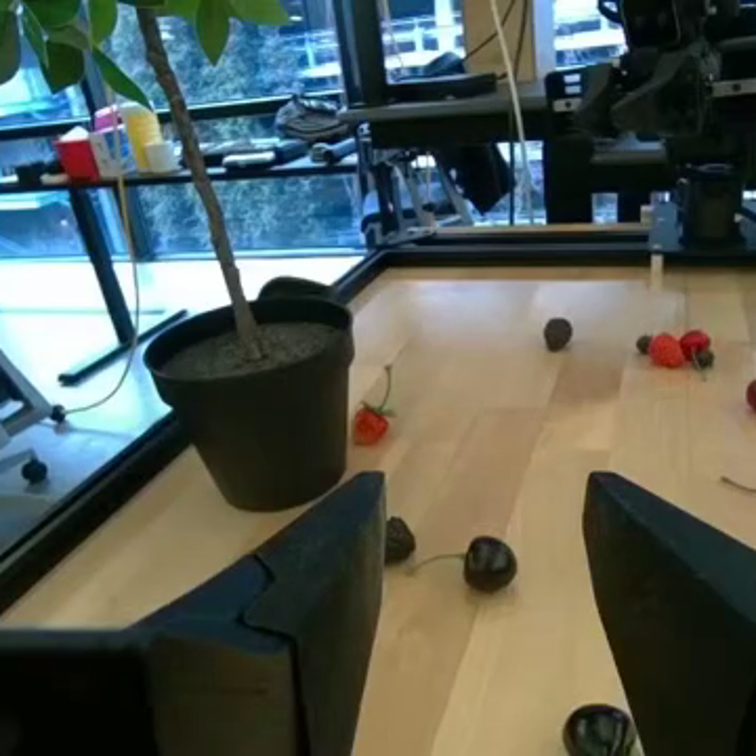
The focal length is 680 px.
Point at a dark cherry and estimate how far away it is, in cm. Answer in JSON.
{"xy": [490, 557], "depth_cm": 31.6}
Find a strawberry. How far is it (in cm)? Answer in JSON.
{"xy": [666, 353], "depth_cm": 50.3}
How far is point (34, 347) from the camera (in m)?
2.747
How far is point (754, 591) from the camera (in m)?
0.067
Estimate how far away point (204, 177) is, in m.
0.353
